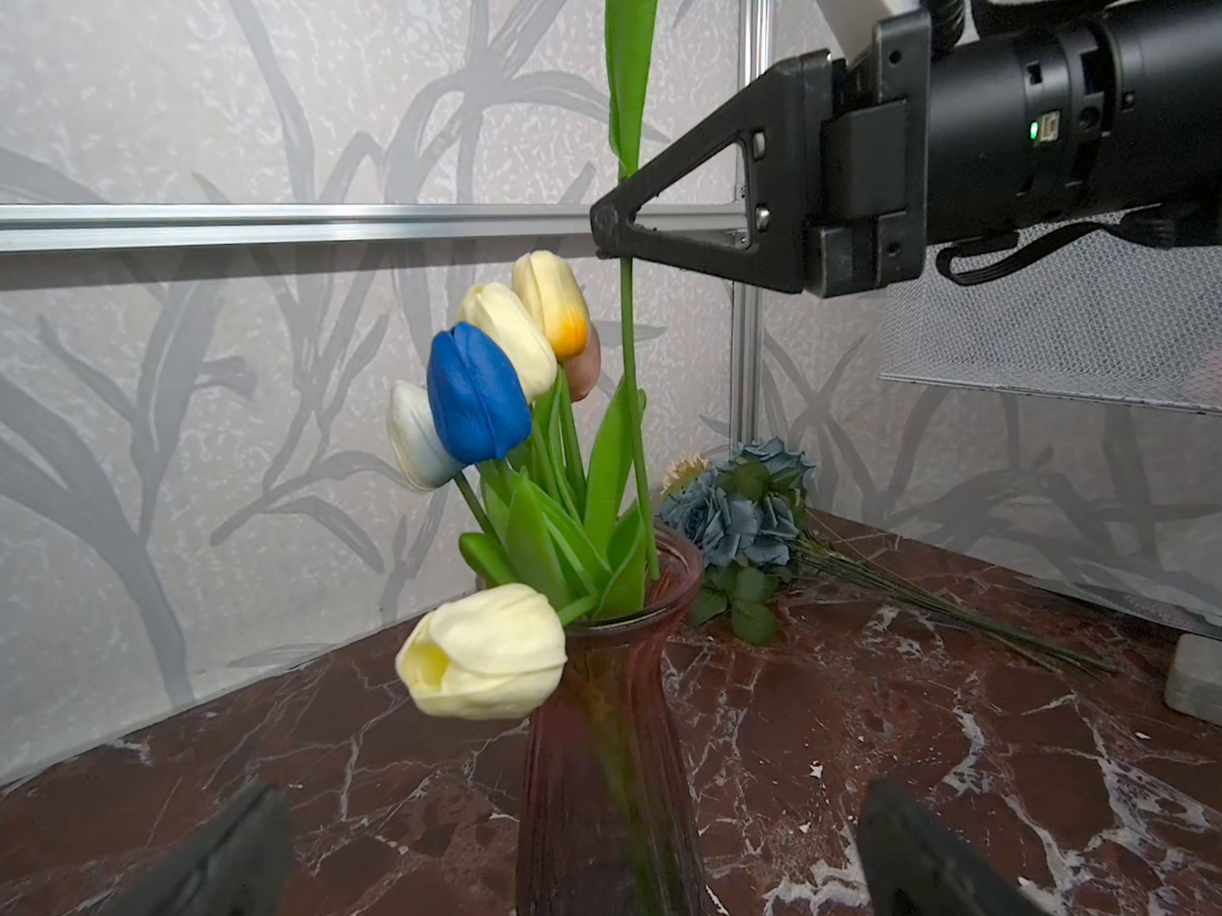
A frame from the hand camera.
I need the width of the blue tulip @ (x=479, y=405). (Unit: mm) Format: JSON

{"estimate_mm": 29}

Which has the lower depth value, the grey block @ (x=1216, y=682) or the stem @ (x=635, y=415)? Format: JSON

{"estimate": "stem"}

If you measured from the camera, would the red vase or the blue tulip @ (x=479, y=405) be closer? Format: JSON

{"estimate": "blue tulip"}

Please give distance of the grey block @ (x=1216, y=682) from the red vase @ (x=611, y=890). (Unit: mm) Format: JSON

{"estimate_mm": 484}

